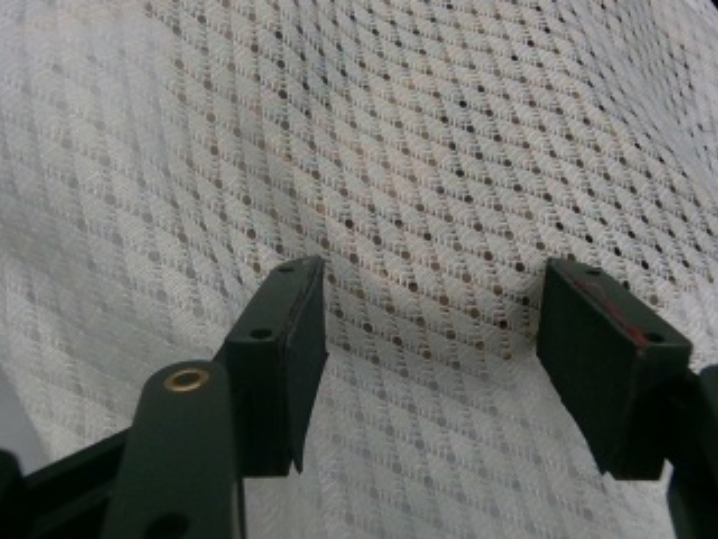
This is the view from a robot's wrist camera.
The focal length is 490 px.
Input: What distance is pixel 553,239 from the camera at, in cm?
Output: around 11.8 cm
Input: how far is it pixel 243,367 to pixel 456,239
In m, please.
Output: around 0.063 m
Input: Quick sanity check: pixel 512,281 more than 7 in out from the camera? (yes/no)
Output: no
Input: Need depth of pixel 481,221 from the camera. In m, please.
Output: around 0.117 m
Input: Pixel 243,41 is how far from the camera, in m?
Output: around 0.134 m
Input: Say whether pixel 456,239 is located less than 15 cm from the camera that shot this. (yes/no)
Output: yes
